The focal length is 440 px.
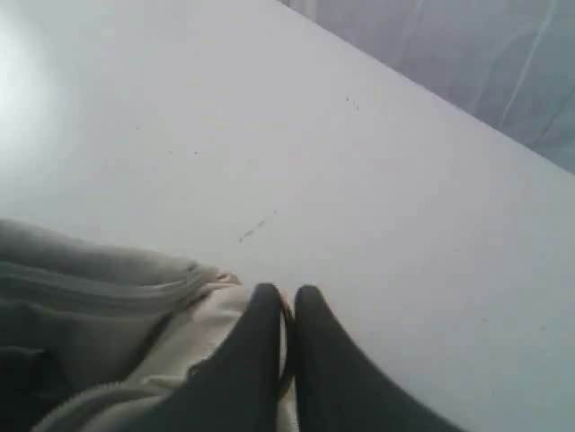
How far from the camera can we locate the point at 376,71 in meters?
0.54

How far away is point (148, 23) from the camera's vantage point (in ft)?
1.95

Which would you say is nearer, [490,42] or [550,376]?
[550,376]

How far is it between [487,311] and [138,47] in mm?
487

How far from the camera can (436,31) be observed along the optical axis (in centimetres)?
48.2

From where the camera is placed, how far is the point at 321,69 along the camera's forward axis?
53.8 cm

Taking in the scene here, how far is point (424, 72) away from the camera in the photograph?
0.52 metres

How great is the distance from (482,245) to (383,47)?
0.28 m

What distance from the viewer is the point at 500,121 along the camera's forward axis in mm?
482

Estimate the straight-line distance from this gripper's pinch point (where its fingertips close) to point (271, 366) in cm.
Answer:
4.2

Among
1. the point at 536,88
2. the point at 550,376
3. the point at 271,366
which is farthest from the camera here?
the point at 536,88

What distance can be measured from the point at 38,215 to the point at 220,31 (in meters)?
0.33

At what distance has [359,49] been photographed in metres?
0.57

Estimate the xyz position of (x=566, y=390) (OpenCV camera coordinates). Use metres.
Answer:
(0.192, 0.132, 0.305)

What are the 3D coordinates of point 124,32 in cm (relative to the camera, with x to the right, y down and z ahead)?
(-21.0, -21.2, 57.8)

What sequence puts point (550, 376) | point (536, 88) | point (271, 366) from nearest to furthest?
point (271, 366) → point (550, 376) → point (536, 88)

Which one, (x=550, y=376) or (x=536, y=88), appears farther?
(x=536, y=88)

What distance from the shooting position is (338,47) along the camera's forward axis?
1.875ft

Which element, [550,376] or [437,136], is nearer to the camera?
[550,376]

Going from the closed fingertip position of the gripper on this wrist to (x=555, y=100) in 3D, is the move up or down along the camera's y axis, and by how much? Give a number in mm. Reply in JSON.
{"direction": "up", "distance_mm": 124}

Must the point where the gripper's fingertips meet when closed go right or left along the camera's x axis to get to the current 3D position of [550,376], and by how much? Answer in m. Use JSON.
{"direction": "right", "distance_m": 0.184}

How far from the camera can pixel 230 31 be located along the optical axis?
58.6 cm

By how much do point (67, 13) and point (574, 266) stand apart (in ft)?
2.16

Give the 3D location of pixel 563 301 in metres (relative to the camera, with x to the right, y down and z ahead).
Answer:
(0.216, 0.081, 0.349)

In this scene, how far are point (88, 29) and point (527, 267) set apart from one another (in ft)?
1.88

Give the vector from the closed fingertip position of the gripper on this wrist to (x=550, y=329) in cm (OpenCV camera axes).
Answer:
(19.7, 6.7, 21.3)

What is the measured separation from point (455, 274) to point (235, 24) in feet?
1.41
